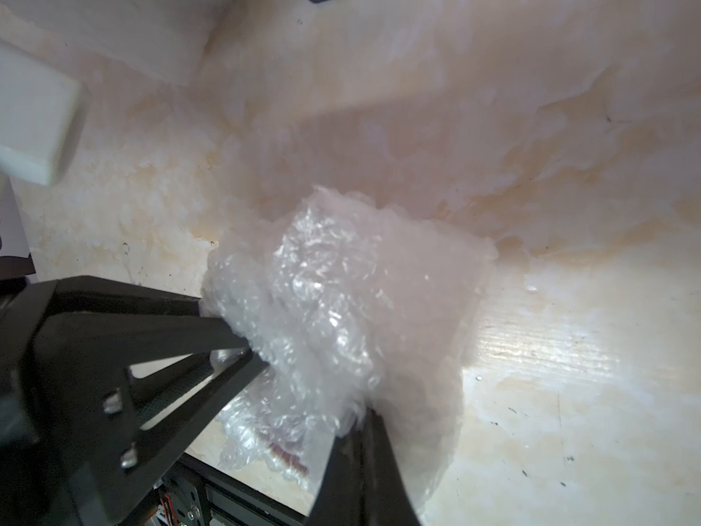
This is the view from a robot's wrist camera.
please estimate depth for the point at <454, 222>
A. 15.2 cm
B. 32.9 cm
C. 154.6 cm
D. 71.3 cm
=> A
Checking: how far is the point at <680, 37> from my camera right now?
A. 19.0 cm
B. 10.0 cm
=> B
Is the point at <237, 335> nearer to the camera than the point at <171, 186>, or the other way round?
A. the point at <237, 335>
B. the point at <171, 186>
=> A
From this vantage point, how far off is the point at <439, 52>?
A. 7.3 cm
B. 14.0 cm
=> B
